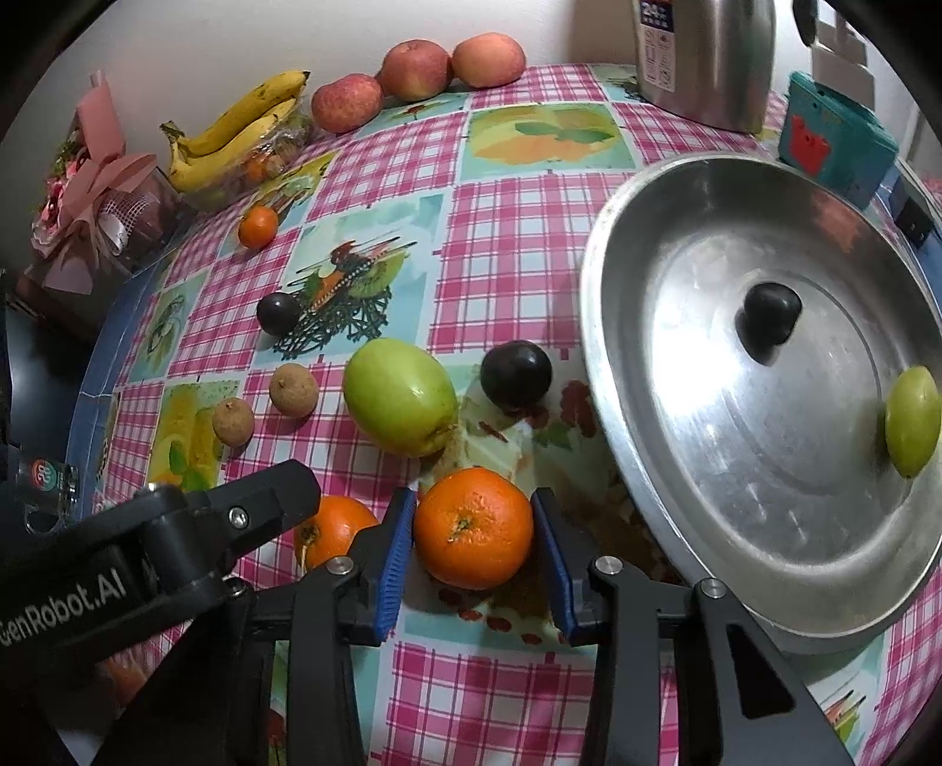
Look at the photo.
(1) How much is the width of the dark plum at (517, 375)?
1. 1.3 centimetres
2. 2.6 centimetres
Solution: 2.
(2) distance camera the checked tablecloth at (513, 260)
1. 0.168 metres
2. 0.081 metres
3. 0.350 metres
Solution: 1.
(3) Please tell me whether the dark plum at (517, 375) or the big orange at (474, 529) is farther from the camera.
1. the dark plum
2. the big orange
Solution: 1.
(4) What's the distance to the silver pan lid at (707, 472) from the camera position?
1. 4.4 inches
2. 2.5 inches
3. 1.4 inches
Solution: 1.
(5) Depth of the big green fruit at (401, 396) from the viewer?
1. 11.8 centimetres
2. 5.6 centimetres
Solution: 1.
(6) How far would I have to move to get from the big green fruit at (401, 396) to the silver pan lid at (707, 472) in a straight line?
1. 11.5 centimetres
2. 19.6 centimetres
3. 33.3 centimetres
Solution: 1.
